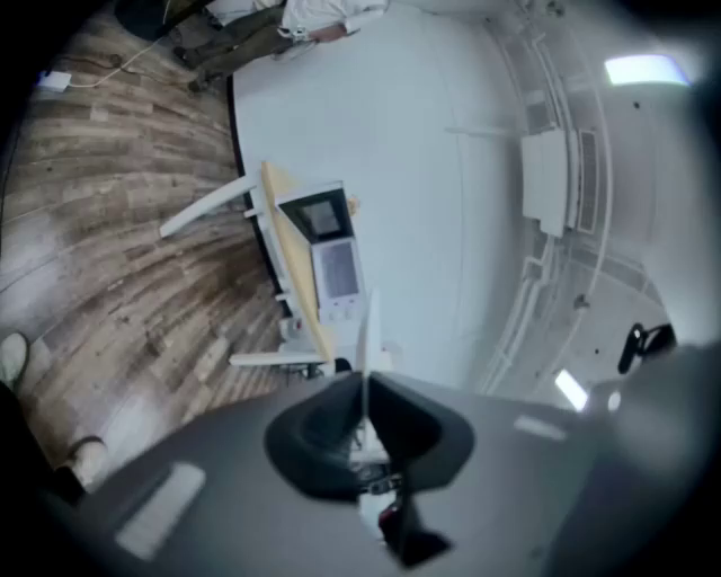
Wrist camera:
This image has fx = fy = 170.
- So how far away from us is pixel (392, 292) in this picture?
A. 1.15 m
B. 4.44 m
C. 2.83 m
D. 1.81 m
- D
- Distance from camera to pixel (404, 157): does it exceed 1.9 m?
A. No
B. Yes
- A
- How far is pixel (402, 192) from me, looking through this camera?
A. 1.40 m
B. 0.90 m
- A
